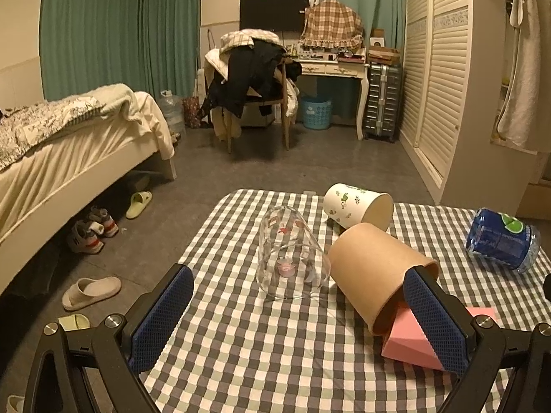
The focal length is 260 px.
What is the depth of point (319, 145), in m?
2.14
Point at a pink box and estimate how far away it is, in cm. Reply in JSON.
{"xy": [405, 343], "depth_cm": 16.9}
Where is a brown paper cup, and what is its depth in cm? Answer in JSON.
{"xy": [370, 261], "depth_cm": 21.4}
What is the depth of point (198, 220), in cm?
121.9
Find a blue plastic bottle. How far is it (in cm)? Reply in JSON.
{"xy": [498, 236], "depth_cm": 26.4}
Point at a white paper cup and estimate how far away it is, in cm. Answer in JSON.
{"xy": [347, 204], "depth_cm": 33.0}
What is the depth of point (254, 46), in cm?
137.6
